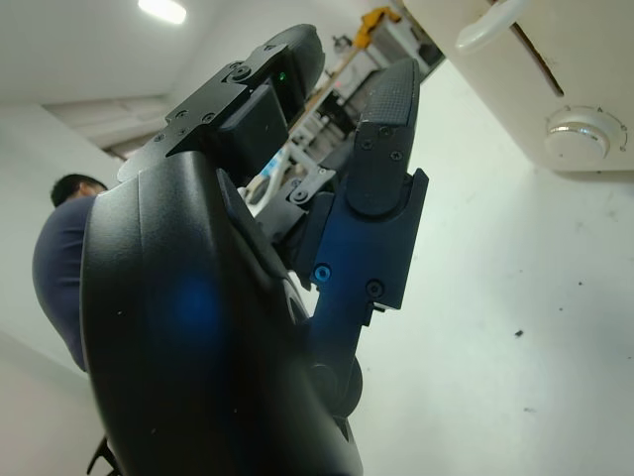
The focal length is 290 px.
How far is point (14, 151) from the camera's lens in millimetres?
2335

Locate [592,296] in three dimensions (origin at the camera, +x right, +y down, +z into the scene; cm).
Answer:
(14.3, 3.3, 14.6)

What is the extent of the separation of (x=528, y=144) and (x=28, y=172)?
325.4 cm

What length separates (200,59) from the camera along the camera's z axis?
367.8cm

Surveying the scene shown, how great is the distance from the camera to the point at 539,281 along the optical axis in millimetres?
172

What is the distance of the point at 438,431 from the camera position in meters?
0.17

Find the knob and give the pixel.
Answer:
[581, 135]

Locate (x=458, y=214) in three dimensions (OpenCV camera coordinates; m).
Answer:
(0.135, -0.014, 0.266)

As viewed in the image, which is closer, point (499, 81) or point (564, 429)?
point (564, 429)

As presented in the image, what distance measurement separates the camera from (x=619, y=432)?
0.11 meters

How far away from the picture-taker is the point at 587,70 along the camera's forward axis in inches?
5.09

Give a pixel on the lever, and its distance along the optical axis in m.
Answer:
(486,22), 0.130 m

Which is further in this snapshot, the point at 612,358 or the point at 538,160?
the point at 538,160

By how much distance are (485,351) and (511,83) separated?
0.498 ft

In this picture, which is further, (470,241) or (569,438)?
(470,241)

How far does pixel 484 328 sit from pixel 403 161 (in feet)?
0.54

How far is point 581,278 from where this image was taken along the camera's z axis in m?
0.15

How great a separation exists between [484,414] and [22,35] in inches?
135.27

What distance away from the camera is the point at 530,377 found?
0.480 feet
